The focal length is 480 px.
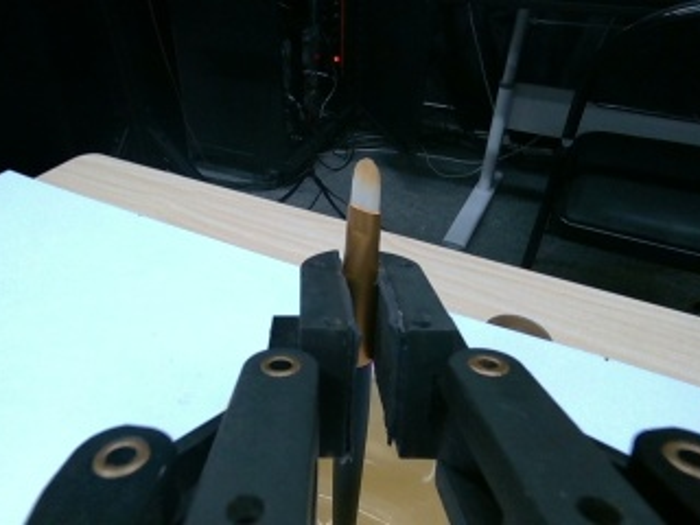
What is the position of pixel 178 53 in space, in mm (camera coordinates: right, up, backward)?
(-522, 636, -1404)

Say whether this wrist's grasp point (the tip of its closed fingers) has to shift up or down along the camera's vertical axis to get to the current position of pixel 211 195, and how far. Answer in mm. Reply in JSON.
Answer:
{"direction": "up", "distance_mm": 79}

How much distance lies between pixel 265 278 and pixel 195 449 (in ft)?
1.03

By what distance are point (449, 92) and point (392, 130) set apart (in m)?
0.27

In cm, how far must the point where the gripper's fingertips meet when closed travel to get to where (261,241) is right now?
34.2

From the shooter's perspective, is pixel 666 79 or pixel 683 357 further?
pixel 666 79

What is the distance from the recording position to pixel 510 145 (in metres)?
1.86

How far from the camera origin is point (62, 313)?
341 millimetres

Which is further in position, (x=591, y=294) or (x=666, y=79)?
(x=666, y=79)

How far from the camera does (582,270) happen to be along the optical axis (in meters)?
1.39

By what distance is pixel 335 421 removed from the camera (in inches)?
3.09

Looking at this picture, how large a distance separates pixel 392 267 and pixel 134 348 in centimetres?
27.2

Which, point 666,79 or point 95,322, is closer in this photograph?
point 95,322

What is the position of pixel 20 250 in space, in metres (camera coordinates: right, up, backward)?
(-0.291, 0.011, -0.397)

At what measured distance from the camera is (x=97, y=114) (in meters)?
1.44

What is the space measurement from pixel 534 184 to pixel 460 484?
5.993ft

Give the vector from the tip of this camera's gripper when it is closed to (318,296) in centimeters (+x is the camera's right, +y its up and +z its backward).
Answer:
(-0.6, 0.0, 2.6)

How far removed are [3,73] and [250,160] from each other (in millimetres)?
750

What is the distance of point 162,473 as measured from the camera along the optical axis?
2.09 inches

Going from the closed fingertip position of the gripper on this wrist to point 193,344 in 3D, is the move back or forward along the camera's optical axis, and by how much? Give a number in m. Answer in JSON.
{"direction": "forward", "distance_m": 0.209}

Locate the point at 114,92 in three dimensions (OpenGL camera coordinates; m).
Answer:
(-0.696, 0.502, -1.353)

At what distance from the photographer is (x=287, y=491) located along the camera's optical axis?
0.05 m

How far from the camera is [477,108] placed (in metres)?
1.90

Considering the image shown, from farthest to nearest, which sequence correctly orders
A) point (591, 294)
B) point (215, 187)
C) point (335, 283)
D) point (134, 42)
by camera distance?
1. point (134, 42)
2. point (215, 187)
3. point (591, 294)
4. point (335, 283)

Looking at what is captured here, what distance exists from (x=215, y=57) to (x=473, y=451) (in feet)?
5.14

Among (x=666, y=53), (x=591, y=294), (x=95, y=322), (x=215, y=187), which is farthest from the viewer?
(x=666, y=53)

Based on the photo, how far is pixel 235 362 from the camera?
31.0 centimetres
